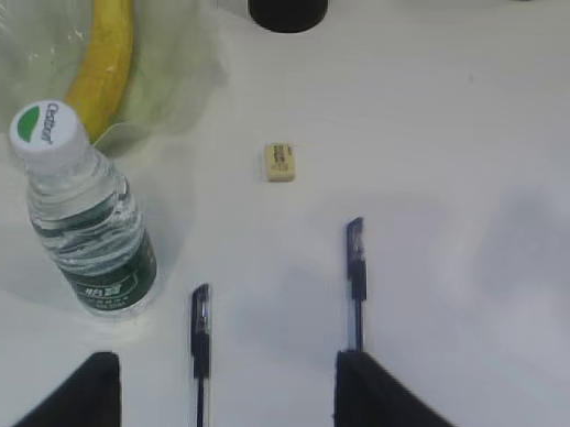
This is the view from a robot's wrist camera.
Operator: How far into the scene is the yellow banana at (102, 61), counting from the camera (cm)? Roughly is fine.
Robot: Maybe 46cm.
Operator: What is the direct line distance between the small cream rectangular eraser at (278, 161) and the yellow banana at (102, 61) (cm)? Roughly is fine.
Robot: 17cm or so.
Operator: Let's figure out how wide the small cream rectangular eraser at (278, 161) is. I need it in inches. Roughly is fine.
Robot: Probably around 1in.
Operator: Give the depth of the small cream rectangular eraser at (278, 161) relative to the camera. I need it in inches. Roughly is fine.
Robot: That's 17in.
